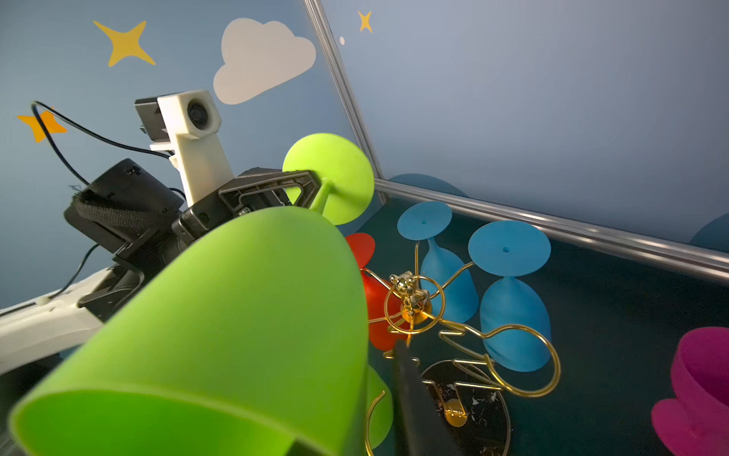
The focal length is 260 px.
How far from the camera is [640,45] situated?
13.65 inches

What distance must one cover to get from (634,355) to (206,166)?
0.637m

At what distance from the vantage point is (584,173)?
0.486 metres

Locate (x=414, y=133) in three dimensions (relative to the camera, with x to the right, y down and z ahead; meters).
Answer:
(0.135, -0.201, 0.732)

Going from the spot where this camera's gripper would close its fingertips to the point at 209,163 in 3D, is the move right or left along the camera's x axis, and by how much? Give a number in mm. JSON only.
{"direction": "left", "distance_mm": 134}

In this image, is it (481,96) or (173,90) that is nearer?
(481,96)

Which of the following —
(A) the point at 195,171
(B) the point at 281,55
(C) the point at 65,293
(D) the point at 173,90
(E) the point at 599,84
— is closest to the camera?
(A) the point at 195,171

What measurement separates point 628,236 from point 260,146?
0.845 meters

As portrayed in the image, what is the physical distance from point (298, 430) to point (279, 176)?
174 mm

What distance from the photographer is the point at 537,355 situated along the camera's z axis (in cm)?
30.6

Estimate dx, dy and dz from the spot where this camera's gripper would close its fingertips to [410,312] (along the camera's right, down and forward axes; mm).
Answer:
(47, 50, 174)

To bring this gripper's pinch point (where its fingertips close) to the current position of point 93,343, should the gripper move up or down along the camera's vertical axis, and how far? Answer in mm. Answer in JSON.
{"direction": "up", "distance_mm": 25}

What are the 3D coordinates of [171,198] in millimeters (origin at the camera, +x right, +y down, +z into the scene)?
(-183, -9, 241)

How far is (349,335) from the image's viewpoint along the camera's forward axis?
0.236 feet

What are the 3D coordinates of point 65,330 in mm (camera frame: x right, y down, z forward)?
(-322, 122, 275)

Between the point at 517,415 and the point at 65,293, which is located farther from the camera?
the point at 517,415

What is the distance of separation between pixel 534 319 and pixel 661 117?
0.347 m

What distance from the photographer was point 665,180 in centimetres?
41.0

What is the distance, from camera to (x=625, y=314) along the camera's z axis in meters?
0.447

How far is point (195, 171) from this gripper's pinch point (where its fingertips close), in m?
0.197

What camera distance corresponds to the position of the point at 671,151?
38.5 cm

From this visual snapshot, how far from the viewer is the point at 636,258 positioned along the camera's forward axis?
480 mm

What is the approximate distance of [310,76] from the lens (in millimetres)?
774

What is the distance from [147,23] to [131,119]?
0.193 metres

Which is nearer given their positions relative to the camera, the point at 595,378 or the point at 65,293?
the point at 65,293

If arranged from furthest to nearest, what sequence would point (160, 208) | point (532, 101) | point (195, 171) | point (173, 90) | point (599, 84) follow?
point (173, 90)
point (532, 101)
point (599, 84)
point (160, 208)
point (195, 171)

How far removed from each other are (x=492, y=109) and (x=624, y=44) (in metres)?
0.205
